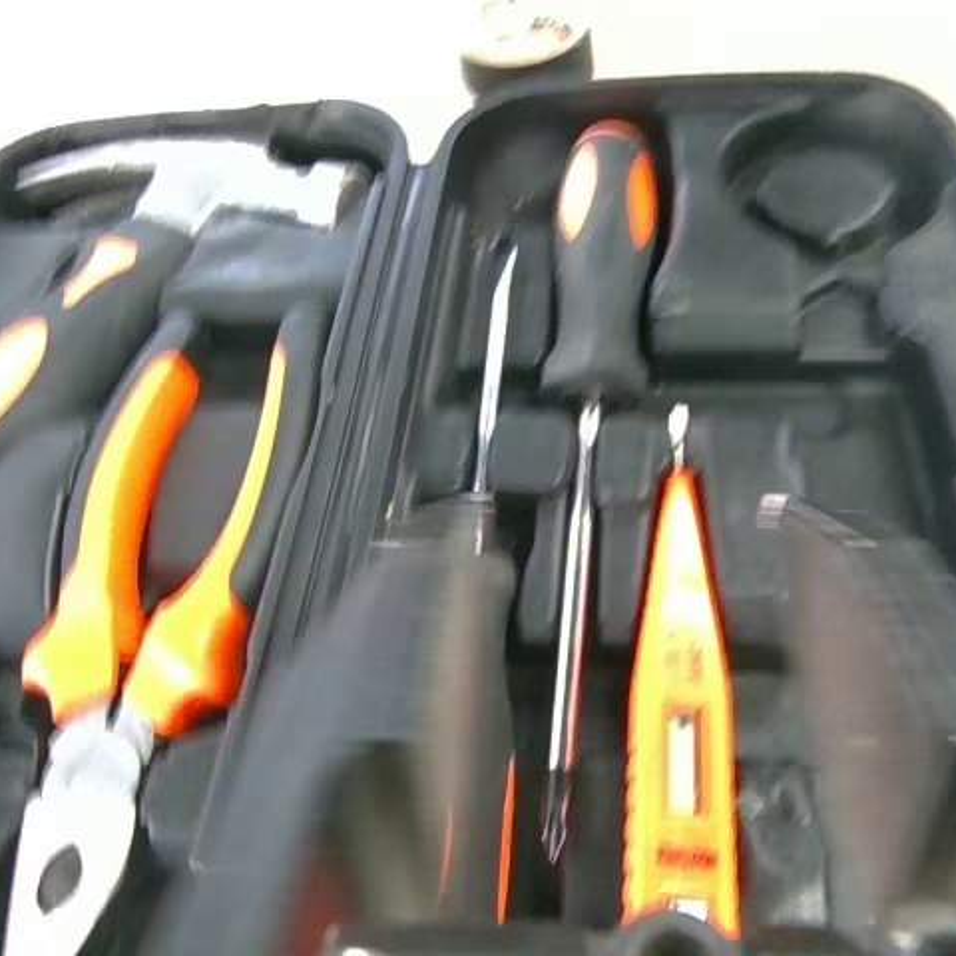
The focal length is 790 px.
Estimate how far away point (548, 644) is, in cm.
16.1
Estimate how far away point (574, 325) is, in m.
0.189
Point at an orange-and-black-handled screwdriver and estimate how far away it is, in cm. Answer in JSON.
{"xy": [678, 827], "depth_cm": 12.4}
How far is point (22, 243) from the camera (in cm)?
22.9
